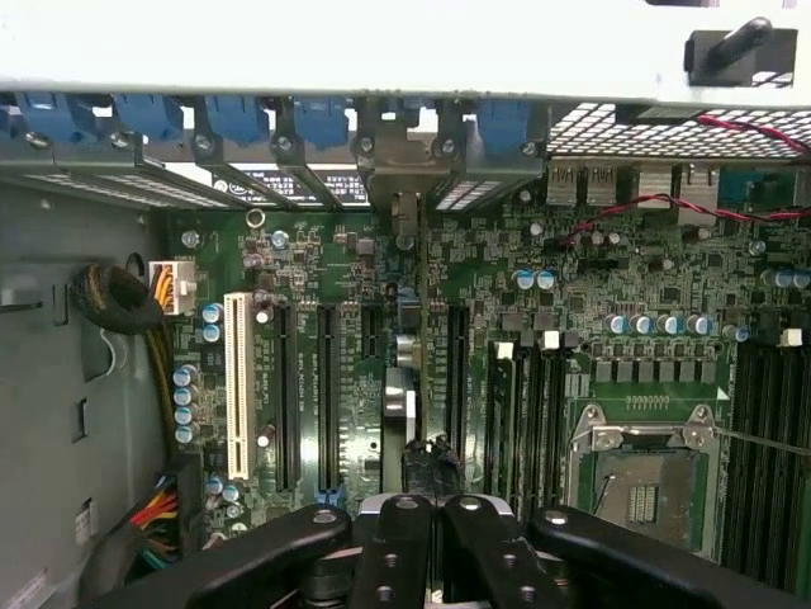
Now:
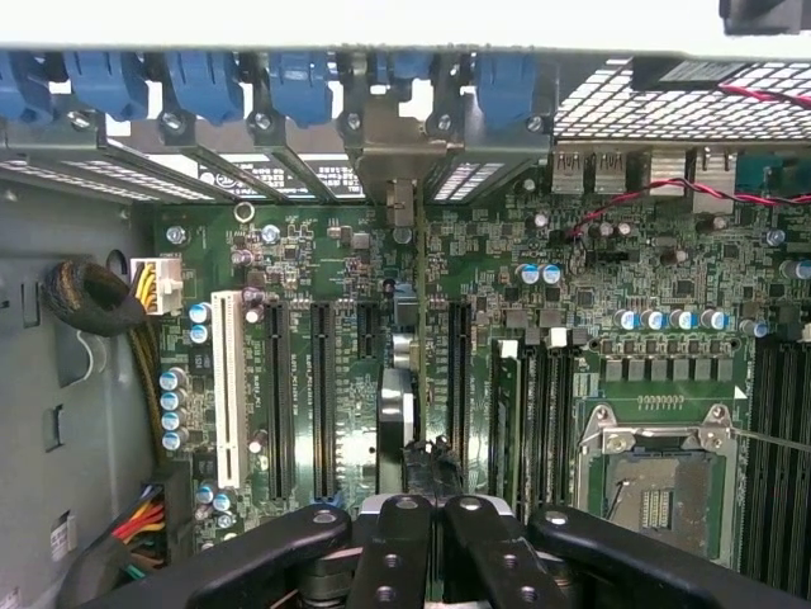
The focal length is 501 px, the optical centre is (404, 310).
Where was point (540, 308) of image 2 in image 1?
[534, 312]
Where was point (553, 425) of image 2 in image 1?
[545, 423]
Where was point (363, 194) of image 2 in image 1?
[368, 202]
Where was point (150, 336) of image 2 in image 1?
[164, 335]
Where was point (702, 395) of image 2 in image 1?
[687, 395]
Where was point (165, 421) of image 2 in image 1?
[178, 416]
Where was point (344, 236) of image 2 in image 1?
[349, 242]
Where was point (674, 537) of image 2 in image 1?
[659, 530]
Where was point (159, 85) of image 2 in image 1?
[191, 110]
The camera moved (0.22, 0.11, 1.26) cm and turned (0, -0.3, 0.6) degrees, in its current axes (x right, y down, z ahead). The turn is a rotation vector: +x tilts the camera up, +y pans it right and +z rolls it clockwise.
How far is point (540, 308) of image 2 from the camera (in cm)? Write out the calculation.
Match in image 1: (534, 312)
Lens distortion: small
Corrected for the turn = (534, 312) rotated by (0, 0.3, -0.6) degrees = (537, 311)
Disparity in x = 537 − 540 = -3 px, too small to triangulate
Estimated depth ≈ 22.3 cm
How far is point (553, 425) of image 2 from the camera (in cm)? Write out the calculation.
Match in image 1: (545, 423)
Lens distortion: small
Corrected for the turn = (545, 423) rotated by (0, 0.3, -0.6) degrees = (549, 422)
Disparity in x = 549 − 553 = -4 px, too small to triangulate
Estimated depth ≈ 23.0 cm
